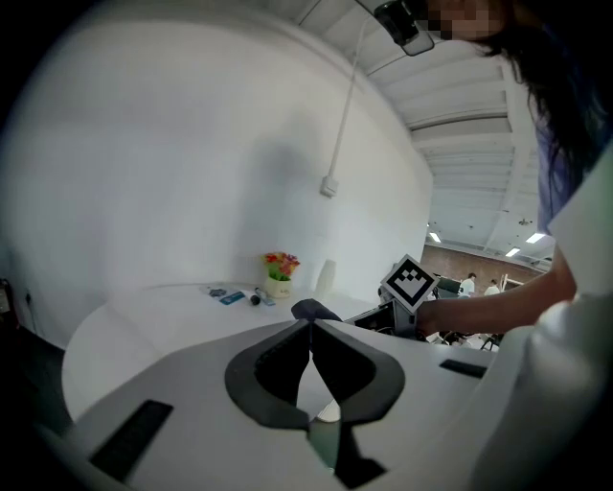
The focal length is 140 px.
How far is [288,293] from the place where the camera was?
2.066 feet

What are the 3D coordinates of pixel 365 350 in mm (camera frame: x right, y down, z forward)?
(29, 52, 62)

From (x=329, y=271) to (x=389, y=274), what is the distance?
1.438 ft

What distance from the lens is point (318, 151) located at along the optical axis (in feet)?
2.225

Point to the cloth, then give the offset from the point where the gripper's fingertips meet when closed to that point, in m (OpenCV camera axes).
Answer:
(313, 310), offset (0.002, 0.061, 0.146)

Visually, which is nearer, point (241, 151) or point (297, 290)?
point (241, 151)

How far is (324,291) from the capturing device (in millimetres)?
634

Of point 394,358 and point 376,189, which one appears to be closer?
point 394,358

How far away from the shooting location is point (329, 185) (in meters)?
0.711

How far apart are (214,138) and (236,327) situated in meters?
0.681

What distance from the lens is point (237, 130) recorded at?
0.464 meters

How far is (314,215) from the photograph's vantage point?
0.743m

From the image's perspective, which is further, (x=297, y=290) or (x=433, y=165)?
(x=433, y=165)

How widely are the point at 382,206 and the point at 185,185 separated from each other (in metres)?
1.228

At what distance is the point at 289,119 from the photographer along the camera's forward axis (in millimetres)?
561

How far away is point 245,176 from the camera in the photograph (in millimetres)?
533

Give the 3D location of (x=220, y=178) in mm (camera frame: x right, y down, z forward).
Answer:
(-343, -274, 485)

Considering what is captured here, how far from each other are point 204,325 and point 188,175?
0.524 meters
